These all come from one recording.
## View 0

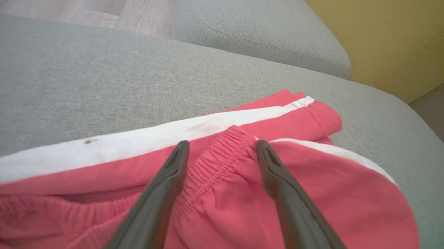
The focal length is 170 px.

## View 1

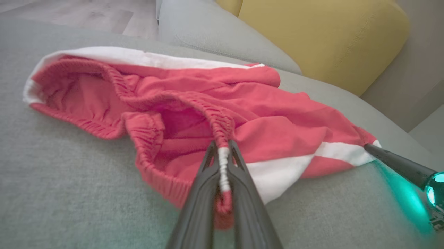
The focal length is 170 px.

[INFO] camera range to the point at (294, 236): 12.9 cm
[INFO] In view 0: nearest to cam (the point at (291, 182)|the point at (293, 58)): the point at (291, 182)
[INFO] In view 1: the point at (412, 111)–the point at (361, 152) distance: 74.2 cm
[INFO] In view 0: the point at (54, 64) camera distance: 14.6 cm
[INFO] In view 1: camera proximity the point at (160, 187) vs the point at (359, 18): the point at (160, 187)
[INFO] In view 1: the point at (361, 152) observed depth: 22.6 cm
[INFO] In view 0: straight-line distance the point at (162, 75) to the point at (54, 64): 9.5 cm
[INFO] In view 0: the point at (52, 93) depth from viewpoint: 13.0 cm
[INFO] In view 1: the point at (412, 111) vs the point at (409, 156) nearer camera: the point at (409, 156)
